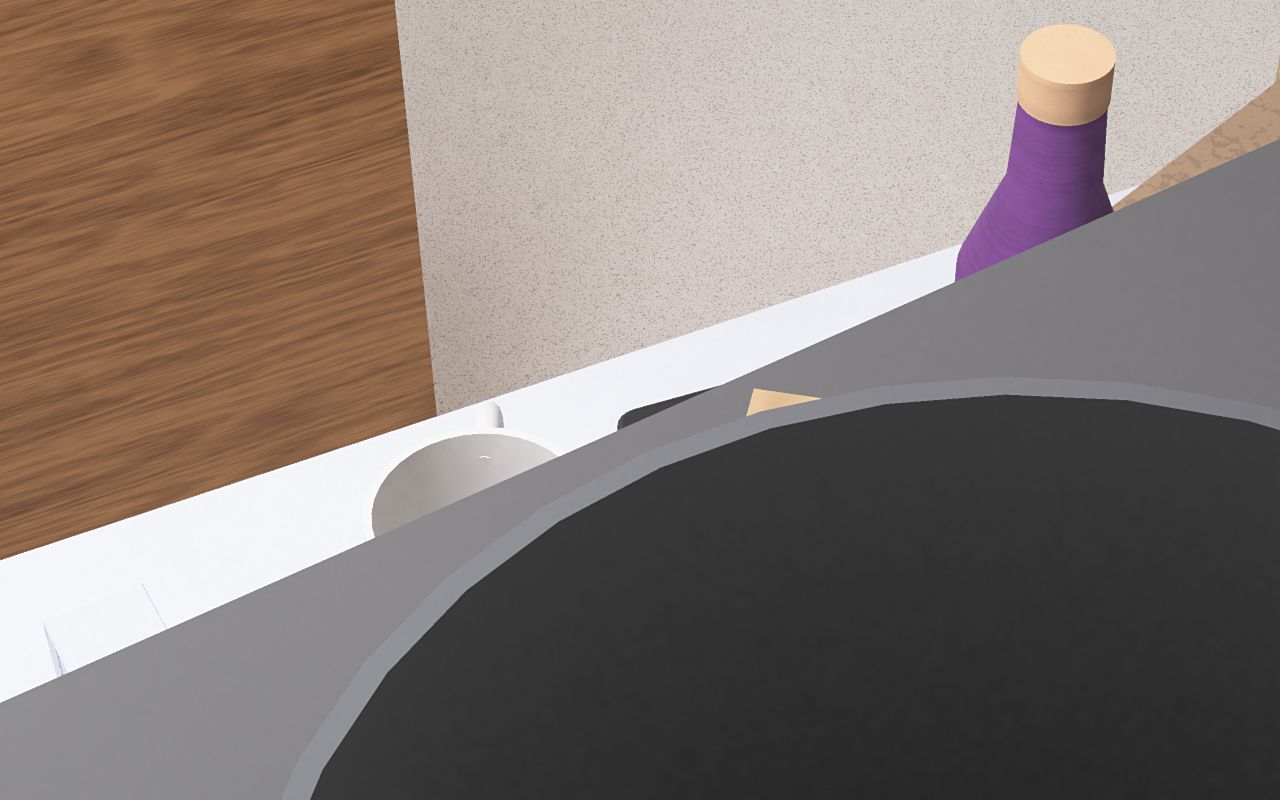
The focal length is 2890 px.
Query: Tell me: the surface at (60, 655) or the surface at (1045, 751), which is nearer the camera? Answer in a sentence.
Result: The surface at (1045, 751) is closest.
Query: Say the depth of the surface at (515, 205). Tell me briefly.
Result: Maybe 2442mm.
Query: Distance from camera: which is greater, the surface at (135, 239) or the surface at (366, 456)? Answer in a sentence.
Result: It's the surface at (135, 239).
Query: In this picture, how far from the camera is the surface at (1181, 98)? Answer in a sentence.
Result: I'd say 2523mm.
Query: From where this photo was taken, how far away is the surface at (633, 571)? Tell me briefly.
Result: Around 344mm.
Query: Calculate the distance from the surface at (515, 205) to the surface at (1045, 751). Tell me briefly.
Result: 2072mm
